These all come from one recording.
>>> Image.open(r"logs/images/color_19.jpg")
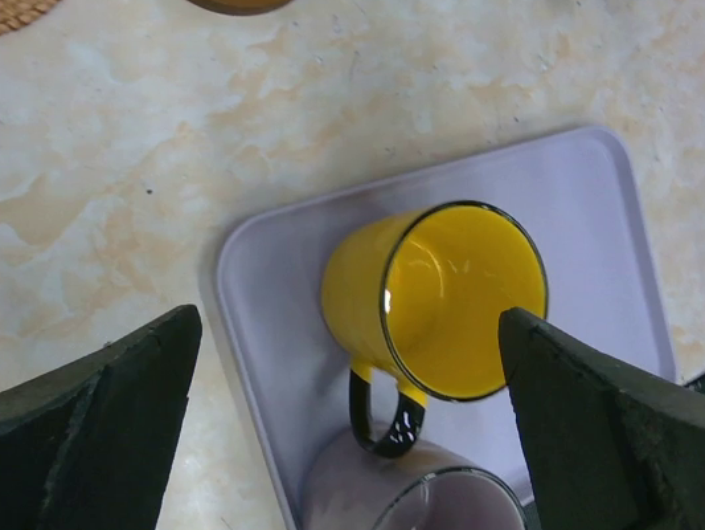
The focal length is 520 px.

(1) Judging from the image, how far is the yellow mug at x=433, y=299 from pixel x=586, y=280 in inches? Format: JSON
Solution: {"answer_in": 5.3}
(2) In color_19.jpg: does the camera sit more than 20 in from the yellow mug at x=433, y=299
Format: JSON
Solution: {"answer": false}
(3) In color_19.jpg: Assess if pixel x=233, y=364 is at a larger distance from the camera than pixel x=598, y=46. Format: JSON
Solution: {"answer": false}
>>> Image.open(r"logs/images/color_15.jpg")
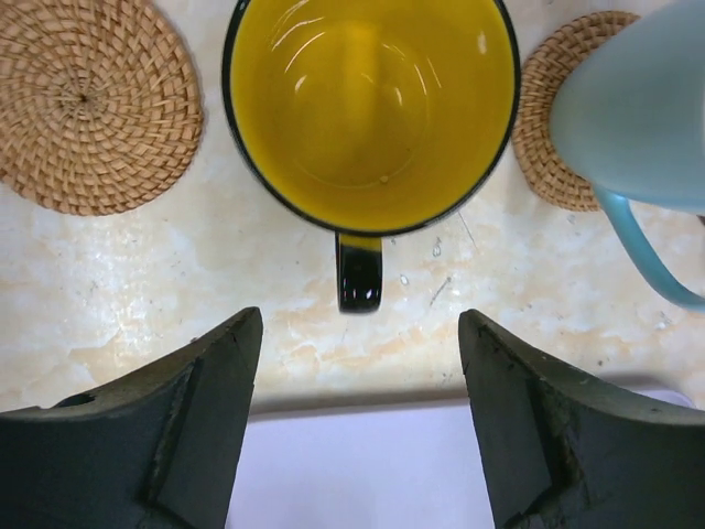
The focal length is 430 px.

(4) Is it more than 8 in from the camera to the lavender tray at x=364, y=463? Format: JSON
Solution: {"answer": true}
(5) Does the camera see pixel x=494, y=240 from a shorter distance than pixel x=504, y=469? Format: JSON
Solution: {"answer": false}
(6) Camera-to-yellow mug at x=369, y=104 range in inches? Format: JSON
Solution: {"answer_in": 8.2}
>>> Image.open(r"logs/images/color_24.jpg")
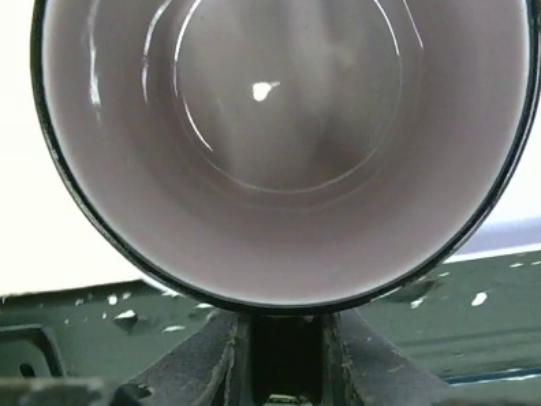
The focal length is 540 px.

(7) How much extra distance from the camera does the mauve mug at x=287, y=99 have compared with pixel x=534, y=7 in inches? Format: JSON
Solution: {"answer_in": 2.3}
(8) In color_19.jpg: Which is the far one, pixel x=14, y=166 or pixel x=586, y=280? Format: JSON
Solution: {"answer": "pixel x=586, y=280"}
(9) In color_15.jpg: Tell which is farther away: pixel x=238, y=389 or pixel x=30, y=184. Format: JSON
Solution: {"answer": "pixel x=30, y=184"}
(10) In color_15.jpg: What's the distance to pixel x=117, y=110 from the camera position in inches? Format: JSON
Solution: {"answer_in": 7.8}
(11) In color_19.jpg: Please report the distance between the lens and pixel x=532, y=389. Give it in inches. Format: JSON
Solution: {"answer_in": 4.8}
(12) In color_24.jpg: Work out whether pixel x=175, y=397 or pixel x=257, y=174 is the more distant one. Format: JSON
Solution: {"answer": "pixel x=257, y=174"}
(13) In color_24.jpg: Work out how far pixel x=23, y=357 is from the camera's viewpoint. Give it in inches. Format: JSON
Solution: {"answer_in": 9.5}
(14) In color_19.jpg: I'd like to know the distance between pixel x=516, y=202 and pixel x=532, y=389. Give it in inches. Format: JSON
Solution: {"answer_in": 9.6}
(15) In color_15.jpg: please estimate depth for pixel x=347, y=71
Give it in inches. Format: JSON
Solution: {"answer_in": 8.0}
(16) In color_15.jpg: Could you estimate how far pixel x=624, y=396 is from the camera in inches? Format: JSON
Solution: {"answer_in": 3.0}
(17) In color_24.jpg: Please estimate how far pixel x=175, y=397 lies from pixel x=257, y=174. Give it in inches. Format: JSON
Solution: {"answer_in": 3.6}
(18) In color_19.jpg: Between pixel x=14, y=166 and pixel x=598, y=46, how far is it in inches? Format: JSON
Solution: {"answer_in": 15.2}
